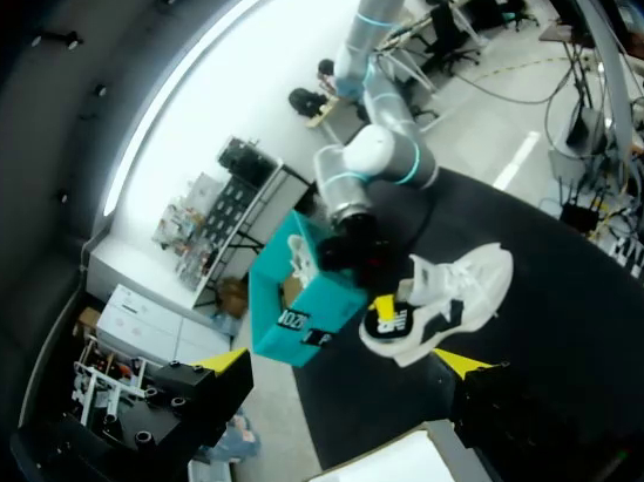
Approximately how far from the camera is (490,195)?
43.6cm

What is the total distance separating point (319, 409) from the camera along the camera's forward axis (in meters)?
0.50

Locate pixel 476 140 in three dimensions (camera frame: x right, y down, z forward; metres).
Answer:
(1.179, -0.821, 1.544)

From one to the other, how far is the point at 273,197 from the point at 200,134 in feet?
4.48

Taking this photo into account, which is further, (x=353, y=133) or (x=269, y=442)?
(x=353, y=133)

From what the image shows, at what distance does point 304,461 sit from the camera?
1.22 meters

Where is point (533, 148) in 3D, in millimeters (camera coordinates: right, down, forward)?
(1336, -646, 1083)

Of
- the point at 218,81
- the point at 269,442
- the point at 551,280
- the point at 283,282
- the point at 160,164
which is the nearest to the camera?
the point at 551,280

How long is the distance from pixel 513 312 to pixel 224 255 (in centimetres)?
365.4

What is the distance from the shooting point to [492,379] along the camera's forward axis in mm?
59

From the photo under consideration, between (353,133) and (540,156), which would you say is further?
(353,133)

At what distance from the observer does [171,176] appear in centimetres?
282.6

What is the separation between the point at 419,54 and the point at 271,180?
2802mm

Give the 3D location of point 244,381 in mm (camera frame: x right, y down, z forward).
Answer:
(-37, 63, 95)

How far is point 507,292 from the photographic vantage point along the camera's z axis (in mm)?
319

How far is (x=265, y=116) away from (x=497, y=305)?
3.18 meters

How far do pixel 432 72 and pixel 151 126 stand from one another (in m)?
3.94

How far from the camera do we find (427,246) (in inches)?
20.28

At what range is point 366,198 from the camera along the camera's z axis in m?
0.45

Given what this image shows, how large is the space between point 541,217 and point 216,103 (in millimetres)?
3311

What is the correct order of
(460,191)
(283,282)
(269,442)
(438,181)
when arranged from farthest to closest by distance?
(269,442) > (283,282) > (438,181) > (460,191)

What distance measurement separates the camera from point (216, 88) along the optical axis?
247.9 cm

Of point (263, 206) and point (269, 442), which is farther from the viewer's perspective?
point (263, 206)
